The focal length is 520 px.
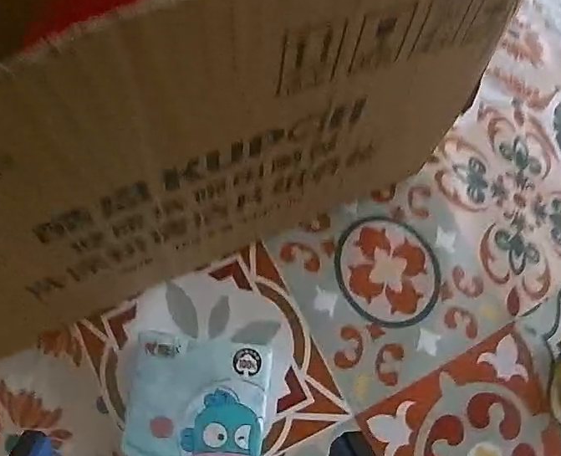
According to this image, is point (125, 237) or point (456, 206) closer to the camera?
point (125, 237)

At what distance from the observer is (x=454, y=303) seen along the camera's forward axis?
0.23 m

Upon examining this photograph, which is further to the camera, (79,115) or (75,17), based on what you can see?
(75,17)

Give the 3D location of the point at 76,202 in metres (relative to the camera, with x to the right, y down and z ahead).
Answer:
(-0.051, -0.008, 0.122)

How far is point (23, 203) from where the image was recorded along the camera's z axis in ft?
0.36

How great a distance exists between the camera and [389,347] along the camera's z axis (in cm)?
21.9

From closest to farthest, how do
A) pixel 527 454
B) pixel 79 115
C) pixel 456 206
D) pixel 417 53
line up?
pixel 79 115 → pixel 417 53 → pixel 527 454 → pixel 456 206

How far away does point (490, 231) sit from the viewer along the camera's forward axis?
24.8 centimetres

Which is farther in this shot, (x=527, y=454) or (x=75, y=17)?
(x=527, y=454)

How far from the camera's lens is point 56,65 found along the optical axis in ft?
0.26

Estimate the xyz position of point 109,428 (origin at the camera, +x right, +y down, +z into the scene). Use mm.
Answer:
(-70, 82, 192)

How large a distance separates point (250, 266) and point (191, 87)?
13.0cm

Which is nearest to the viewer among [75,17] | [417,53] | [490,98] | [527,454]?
[417,53]

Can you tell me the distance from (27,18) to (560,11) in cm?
36.8

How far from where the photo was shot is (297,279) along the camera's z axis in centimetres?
22.7

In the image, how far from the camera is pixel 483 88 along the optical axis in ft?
0.94

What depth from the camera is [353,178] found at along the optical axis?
0.680 ft

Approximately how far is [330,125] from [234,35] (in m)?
0.06

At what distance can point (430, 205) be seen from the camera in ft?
0.82

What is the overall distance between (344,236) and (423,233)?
4.0 cm

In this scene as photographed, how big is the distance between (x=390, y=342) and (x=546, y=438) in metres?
0.10

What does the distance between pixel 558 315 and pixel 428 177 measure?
97mm

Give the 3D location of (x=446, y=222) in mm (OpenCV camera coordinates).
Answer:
(83, -4, 246)
